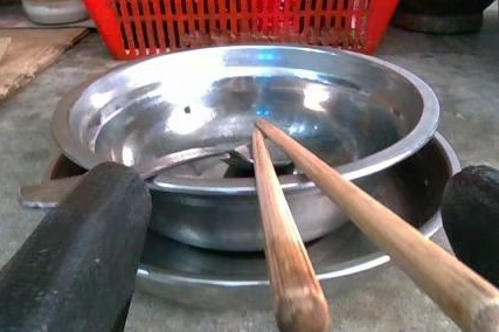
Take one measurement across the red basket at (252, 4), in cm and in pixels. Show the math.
Physical span ≈ 26.4 cm
Edges: (88, 10), (397, 0)
Apparent span = √((397 - 88)² + (10 - 0)²) = 309 px
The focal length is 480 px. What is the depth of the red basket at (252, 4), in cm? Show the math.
Depth = focal length × physical span / apparent span = 480 × 26.4 / 309 = 41.0 cm
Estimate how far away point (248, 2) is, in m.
0.405
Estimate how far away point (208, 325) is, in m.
0.156
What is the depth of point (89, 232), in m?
0.071
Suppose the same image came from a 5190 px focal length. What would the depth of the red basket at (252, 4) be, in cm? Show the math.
Depth = focal length × physical span / apparent span = 5190 × 26.4 / 309 = 443.4 cm
